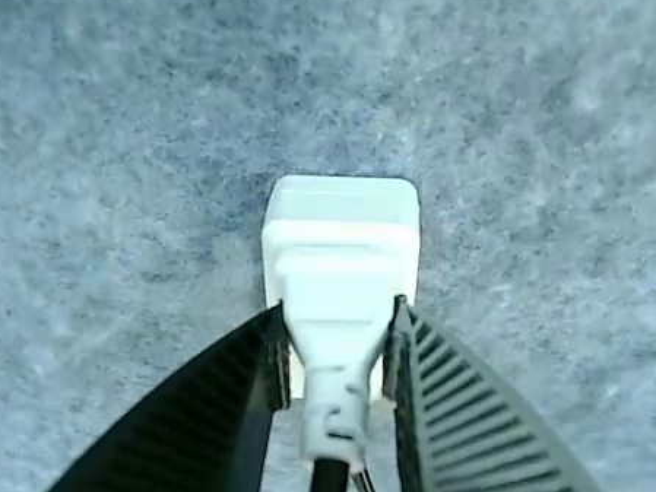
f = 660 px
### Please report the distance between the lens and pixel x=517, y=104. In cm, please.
11.7 centimetres

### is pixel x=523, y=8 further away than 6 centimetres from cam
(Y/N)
Y

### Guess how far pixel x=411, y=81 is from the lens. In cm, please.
11.7 centimetres

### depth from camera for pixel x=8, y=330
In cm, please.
17.3 centimetres

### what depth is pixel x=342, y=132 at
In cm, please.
12.5 centimetres

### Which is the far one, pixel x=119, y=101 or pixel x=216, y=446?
pixel x=119, y=101

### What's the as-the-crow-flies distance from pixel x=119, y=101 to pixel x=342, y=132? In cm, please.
4.2 centimetres

